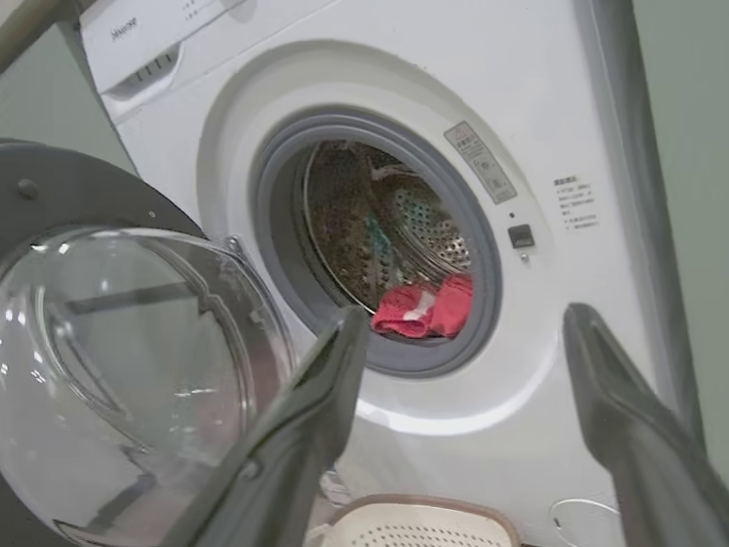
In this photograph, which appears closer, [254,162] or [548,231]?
[548,231]

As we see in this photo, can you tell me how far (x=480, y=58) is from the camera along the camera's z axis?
402 millimetres

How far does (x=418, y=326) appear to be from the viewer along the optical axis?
722mm

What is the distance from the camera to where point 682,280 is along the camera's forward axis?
39.6cm

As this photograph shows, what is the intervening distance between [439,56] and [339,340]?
38.6 centimetres

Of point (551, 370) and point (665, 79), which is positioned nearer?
point (665, 79)

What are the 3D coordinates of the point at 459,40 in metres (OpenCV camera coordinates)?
(0.079, -0.196, 0.407)

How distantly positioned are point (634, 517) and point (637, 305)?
414 mm

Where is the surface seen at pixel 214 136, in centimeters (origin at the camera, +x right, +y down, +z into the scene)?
(-17.7, -16.5, 64.3)

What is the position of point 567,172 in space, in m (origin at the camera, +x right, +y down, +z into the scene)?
(0.174, -0.087, 0.401)

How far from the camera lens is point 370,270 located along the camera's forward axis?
79.4 cm

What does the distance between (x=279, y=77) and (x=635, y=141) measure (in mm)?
368

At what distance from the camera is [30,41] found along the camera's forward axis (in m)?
0.730

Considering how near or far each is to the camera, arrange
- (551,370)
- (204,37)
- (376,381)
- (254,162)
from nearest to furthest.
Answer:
1. (551,370)
2. (204,37)
3. (254,162)
4. (376,381)

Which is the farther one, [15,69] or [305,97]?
[15,69]

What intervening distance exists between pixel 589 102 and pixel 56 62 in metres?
0.705

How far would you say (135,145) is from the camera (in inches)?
28.72

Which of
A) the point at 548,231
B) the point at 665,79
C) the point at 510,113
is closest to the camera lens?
the point at 665,79

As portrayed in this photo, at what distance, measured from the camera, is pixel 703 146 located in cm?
34.2

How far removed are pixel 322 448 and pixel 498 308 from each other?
0.479 m

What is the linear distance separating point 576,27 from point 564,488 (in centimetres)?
52.4

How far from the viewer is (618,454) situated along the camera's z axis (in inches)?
2.86

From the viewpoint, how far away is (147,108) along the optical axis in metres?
0.681
